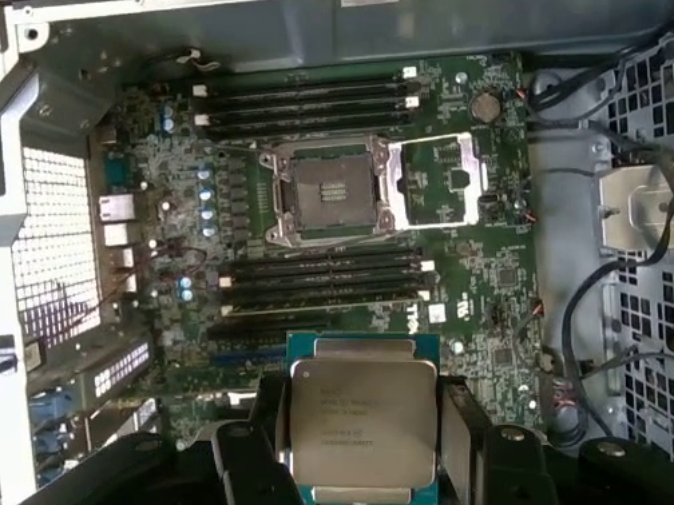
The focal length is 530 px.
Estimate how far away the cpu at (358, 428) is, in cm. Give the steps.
Actual size ≈ 4.9 cm
Endpoints: (358, 504), (360, 337)
Size in pixels = √((360 - 358)² + (504 - 337)²) = 167 px
Depth = focal length · actual size / size in pixels = 530 · 4.9 / 167 = 15.6 cm
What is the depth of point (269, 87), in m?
0.383
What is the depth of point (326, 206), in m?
0.384
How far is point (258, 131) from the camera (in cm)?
38.3
